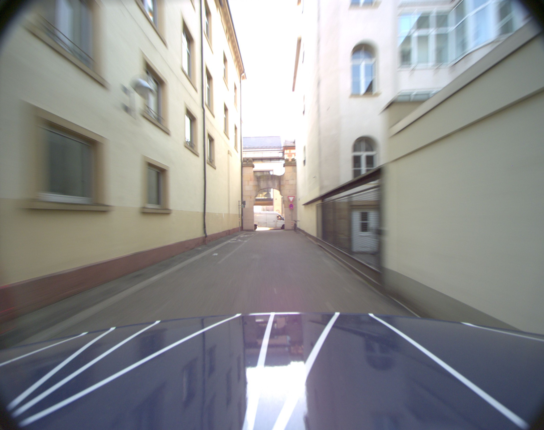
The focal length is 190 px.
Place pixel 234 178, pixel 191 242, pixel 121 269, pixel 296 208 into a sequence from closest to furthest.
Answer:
pixel 121 269 < pixel 191 242 < pixel 234 178 < pixel 296 208

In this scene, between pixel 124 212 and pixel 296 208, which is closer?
pixel 124 212

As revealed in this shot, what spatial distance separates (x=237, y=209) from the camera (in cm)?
1873

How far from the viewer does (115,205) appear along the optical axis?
16.0 feet

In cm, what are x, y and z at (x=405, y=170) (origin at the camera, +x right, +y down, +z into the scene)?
(205, -72, 296)

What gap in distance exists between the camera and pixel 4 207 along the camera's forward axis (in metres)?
2.94

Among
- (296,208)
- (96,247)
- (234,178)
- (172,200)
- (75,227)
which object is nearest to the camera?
(75,227)

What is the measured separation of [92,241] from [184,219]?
4113mm

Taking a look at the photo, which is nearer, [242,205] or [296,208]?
[242,205]

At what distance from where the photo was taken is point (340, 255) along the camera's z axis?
600 centimetres

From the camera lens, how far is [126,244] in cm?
521

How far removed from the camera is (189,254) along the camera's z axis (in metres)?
8.45

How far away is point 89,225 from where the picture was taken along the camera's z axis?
4.21 m

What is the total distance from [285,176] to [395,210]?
699 inches

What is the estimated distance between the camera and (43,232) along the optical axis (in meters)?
3.39

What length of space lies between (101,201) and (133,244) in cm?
154

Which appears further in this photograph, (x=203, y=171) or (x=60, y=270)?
(x=203, y=171)

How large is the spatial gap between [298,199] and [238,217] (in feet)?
20.6

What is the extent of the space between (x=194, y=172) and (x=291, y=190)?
12.5 m

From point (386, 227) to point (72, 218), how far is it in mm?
6030

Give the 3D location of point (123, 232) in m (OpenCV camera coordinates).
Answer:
(-4.01, 0.40, 5.12)

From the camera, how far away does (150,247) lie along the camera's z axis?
6218 mm

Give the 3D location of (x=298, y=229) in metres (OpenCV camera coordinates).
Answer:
(2.59, 1.22, 19.45)
